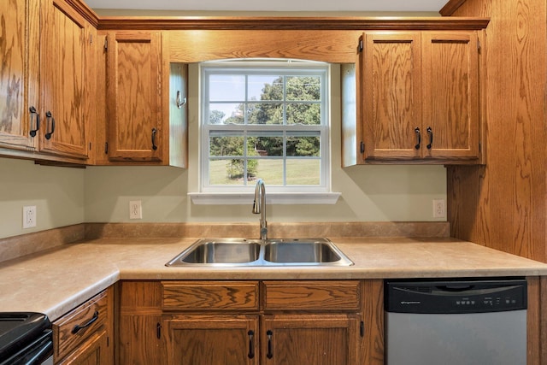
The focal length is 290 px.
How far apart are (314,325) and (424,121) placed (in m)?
1.20

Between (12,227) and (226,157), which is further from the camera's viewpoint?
(226,157)

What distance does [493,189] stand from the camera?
1578 millimetres

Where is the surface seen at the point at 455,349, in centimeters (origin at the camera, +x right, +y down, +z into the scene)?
(76, 70, 122)

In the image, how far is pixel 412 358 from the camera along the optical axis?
4.01 feet

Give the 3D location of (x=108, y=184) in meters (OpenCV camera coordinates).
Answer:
(-1.09, 0.01, 1.93)

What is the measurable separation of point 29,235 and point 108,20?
1.21 m

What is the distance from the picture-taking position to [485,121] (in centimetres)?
161

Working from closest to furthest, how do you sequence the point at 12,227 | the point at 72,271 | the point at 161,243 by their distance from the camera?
the point at 72,271, the point at 12,227, the point at 161,243

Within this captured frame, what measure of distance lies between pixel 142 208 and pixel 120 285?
772 mm

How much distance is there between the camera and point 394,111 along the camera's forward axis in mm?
1599

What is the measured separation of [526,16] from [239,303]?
1.87 meters

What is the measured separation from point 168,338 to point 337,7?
2.13m

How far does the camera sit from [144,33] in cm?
159

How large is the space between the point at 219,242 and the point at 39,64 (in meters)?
1.23

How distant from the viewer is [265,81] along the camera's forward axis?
2.10m

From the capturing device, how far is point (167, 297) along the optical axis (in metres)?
1.23

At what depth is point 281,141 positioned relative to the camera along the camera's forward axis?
81.6 inches

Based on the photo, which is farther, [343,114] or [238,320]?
[343,114]

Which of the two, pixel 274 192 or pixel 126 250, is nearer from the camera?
pixel 126 250

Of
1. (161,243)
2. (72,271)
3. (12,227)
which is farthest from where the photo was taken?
(161,243)

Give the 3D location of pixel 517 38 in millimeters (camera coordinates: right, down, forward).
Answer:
(1198, -705, 1429)

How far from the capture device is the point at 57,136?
1.33 metres
